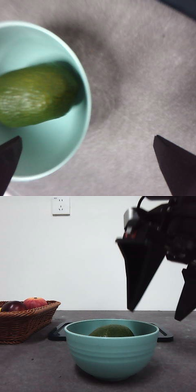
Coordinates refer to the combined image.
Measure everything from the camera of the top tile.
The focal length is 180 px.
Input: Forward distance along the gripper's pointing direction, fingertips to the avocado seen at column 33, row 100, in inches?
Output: 1 inch
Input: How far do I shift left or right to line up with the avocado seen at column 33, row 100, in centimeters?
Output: 4 centimeters left
